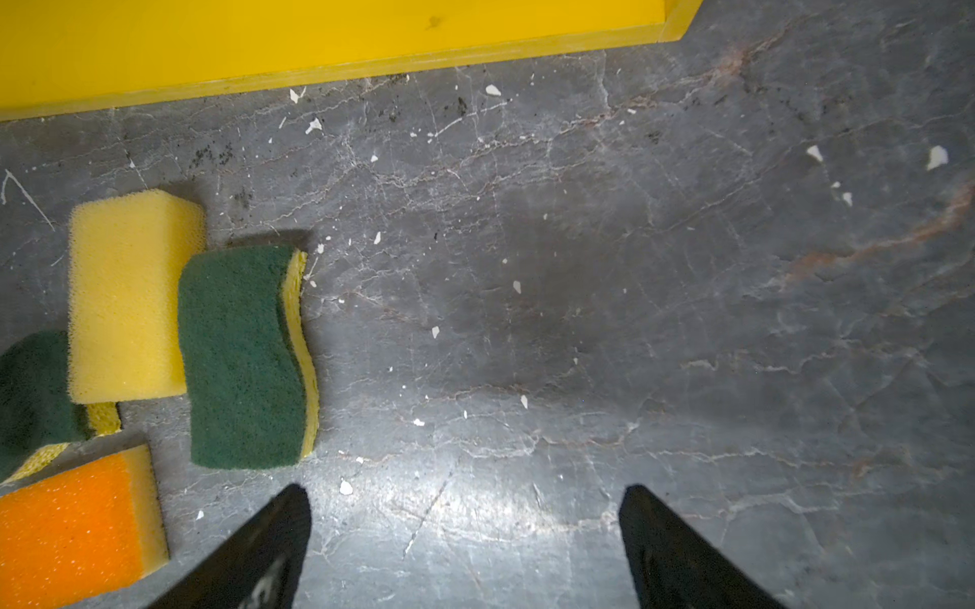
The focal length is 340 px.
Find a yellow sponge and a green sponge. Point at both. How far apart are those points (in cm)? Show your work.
Yellow sponge: pixel (137, 235), depth ≈ 19.9 cm
Green sponge: pixel (252, 385), depth ≈ 18.0 cm
Offset in the image plane ≈ 11.1 cm
Depth offset = 19.9 - 18.0 = 1.9 cm
Total distance = √(offset in the image plane² + depth offset²) = √(11.1² + 1.9²) = 11.3 cm
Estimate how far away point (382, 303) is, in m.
0.195
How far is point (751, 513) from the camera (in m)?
0.158
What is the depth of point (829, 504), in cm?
15.3
